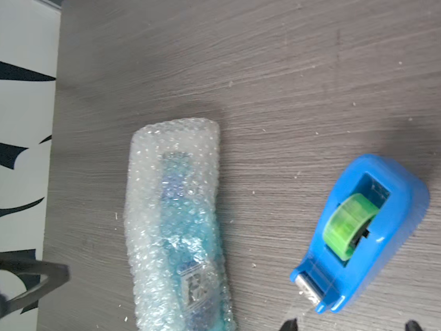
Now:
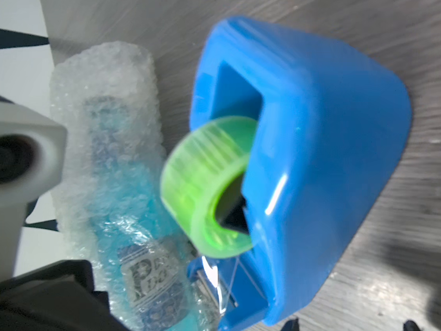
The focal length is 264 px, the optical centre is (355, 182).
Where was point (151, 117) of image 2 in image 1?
[213, 169]
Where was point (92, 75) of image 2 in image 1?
[177, 137]
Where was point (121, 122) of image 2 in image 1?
[193, 171]
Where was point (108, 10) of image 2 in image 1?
[168, 85]
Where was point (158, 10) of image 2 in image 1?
[232, 101]
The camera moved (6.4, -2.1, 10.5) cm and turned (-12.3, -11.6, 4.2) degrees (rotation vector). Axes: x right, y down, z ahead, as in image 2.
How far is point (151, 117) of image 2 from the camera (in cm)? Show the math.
Same point in image 1: (213, 169)
Lens distortion: small
With the camera's turn undone = (213, 169) rotated by (12.3, 11.6, -4.2) degrees = (271, 122)
Parallax in x = 271 - 151 = 120 px
Pixels from centre = 271 - 355 = -84 px
Depth = (focal length * move right - pixels from centre * move ahead) / parallax = (264 * 6.4 - (-84) * 10.5) / 120 = (1689.6 - (-882)) / 120 = 2571.6 / 120 = 21.4 cm
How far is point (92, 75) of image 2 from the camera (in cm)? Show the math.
Same point in image 1: (177, 137)
Lens distortion: small, but non-square pixels can throw off triangulation
Depth ≈ 20.3 cm
